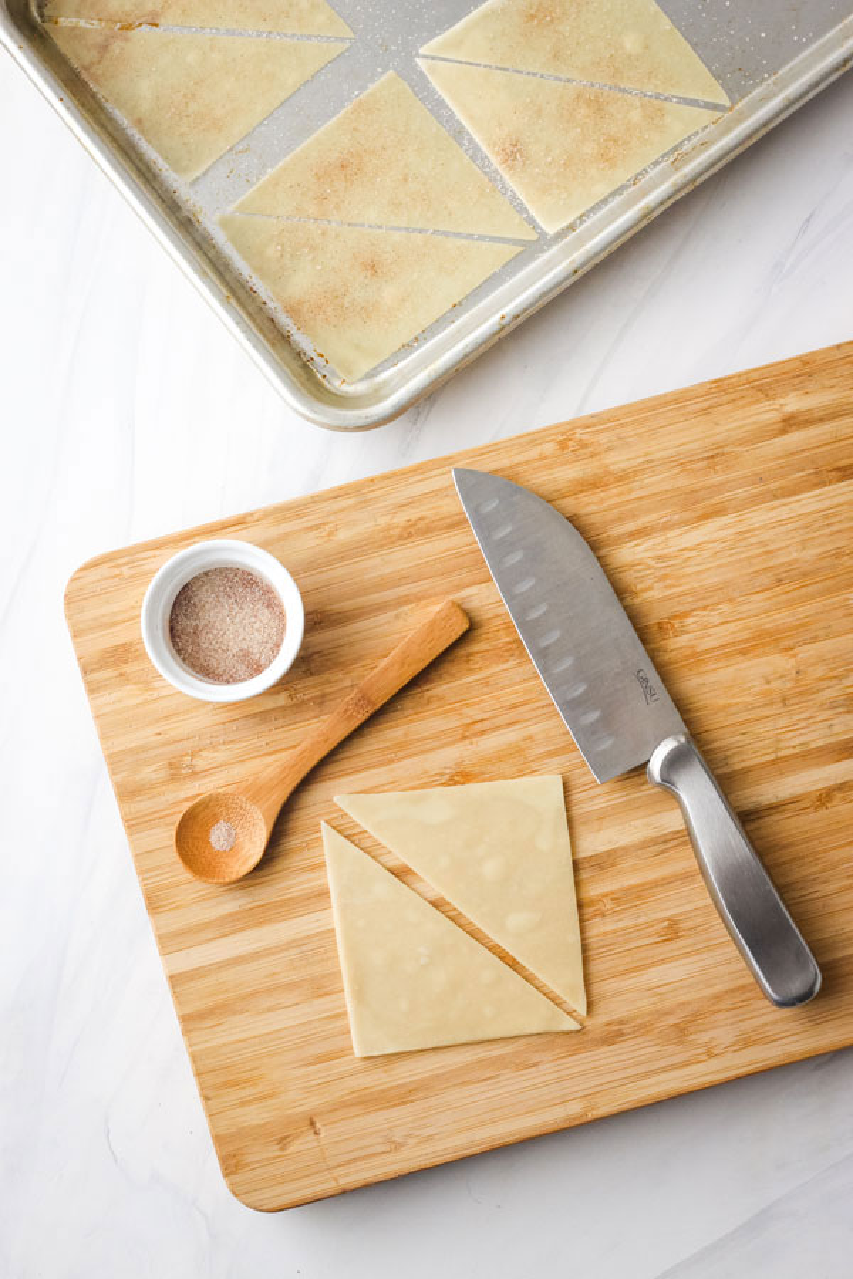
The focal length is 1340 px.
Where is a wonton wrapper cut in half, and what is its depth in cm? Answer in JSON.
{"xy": [192, 83], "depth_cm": 58.2}
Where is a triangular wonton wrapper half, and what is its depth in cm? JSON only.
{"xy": [387, 172], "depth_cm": 57.7}
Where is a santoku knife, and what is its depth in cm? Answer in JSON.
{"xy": [629, 711], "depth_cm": 52.6}
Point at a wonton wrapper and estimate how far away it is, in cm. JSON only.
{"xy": [420, 967], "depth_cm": 52.4}
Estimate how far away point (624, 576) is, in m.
0.54
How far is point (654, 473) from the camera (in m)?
0.54
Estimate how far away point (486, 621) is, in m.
0.54
